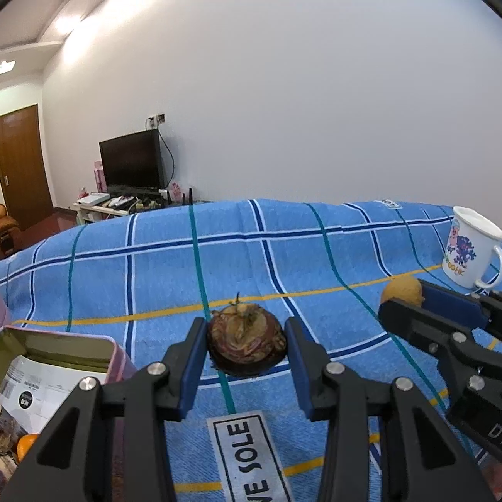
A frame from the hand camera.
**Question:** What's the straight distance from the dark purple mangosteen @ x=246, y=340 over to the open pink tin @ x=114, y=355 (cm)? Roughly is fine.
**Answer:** 8cm

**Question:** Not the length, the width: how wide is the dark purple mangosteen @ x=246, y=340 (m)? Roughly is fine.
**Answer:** 0.04m

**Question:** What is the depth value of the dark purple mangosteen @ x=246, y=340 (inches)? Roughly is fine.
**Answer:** 4in

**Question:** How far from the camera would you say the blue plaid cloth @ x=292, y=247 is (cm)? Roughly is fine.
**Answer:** 27cm

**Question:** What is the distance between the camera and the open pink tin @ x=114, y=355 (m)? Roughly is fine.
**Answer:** 0.12m

